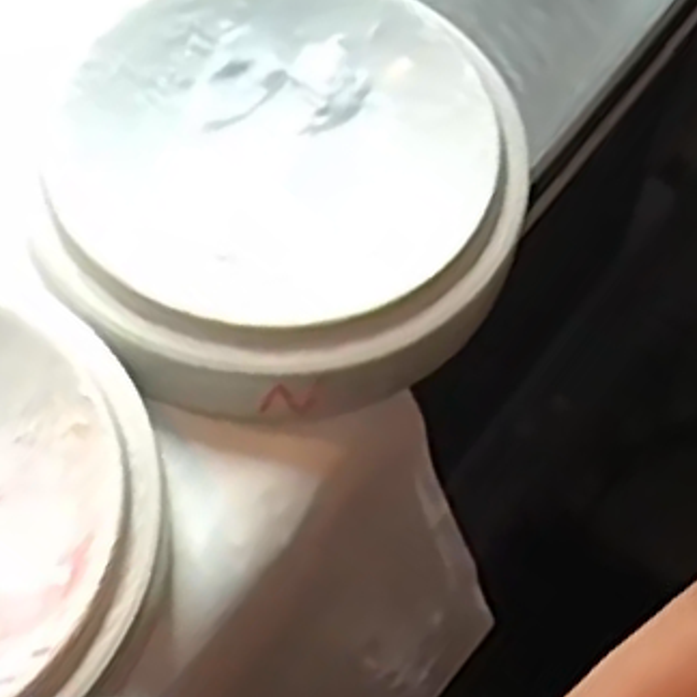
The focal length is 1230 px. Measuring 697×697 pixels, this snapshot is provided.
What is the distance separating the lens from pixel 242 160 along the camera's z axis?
0.762ft

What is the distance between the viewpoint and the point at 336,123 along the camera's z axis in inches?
9.30

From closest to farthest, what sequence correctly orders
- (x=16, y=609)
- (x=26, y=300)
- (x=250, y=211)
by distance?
(x=16, y=609) → (x=26, y=300) → (x=250, y=211)

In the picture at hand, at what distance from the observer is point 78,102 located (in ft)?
0.737

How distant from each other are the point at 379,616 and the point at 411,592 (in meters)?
0.010

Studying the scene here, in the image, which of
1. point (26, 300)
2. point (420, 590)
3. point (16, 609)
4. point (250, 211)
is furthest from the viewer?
point (420, 590)

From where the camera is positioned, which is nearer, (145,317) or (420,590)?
(145,317)

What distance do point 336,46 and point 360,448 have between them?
0.079m

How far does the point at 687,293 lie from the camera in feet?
3.383

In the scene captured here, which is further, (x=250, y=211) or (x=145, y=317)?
(x=250, y=211)

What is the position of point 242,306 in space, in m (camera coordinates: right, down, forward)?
(-0.018, -0.007, 0.205)

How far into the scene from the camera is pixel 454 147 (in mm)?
227

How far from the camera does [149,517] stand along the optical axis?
18.6 centimetres

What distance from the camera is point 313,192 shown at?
227 millimetres

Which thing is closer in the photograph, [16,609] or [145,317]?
[16,609]

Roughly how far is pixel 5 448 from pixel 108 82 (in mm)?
74

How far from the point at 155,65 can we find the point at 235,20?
1.8cm

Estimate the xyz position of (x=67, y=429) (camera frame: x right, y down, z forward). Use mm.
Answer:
(-44, 13, 191)

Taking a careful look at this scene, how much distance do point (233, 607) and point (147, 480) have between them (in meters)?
0.029

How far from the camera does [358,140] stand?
0.233 metres

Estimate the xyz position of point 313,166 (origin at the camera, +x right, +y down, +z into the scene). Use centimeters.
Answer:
(-0.7, -3.3, 23.1)

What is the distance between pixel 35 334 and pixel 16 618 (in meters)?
0.047

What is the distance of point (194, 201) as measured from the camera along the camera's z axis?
22.4cm
